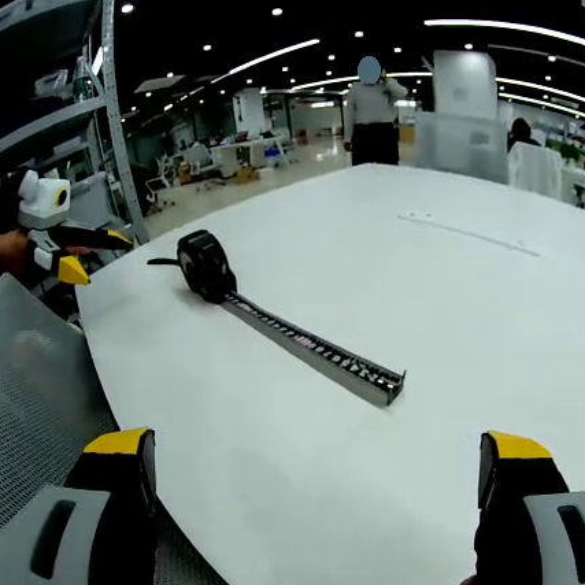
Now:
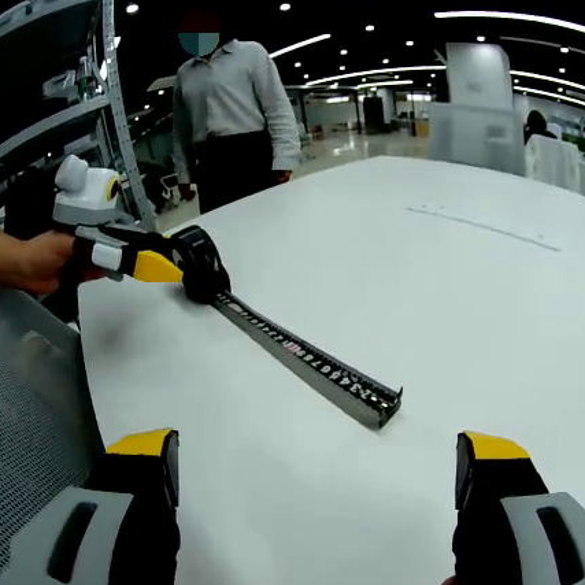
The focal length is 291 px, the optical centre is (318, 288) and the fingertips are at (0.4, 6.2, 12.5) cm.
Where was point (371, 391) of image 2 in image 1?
[378, 375]
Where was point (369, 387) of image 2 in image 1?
[376, 371]
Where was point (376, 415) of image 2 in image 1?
[384, 395]
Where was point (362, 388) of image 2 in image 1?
[370, 373]
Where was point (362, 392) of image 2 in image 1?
[370, 376]
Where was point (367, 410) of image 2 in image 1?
[376, 391]
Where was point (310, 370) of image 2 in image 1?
[321, 359]
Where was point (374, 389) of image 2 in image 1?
[381, 373]
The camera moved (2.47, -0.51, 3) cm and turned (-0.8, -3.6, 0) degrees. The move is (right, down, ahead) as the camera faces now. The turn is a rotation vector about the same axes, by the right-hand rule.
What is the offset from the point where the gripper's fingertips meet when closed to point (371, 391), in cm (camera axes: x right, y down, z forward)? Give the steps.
In image 1: (378, 375)
Lens distortion: small
With the camera's turn undone = (378, 375) rotated by (0.8, 3.6, 0) degrees = (397, 372)
Parallax in x = 397 - 371 = 26 px
Pixels from centre = 397 - 318 = 79 px
Depth = (focal length * move right - pixels from centre * move ahead) / parallax = (291 * 2.47 - 79 * 3) / 26 = (718.77 - 237) / 26 = 481.77 / 26 = 18.5 cm
Right of the camera ~ 3.6 cm
Down from the camera ~ 6.9 cm
From the fingertips = (right, down, depth) - fingertips = (3.6, 6.9, 18.5) - (0.4, 6.2, 12.5) = (3.2, 0.7, 6.0) cm
Would closing now pinch that exact spot? no
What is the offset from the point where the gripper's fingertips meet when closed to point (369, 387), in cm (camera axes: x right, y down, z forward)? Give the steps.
In image 1: (376, 371)
Lens distortion: small
With the camera's turn undone = (376, 371) rotated by (0.8, 3.6, 0) degrees = (395, 368)
Parallax in x = 395 - 369 = 26 px
Pixels from centre = 395 - 318 = 77 px
Depth = (focal length * move right - pixels from centre * move ahead) / parallax = (291 * 2.47 - 77 * 3) / 26 = (718.77 - 231) / 26 = 487.77 / 26 = 18.8 cm
Right of the camera ~ 3.4 cm
Down from the camera ~ 6.7 cm
From the fingertips = (right, down, depth) - fingertips = (3.4, 6.7, 18.8) - (0.4, 6.2, 12.5) = (3.0, 0.5, 6.3) cm
Would closing now pinch that exact spot? no
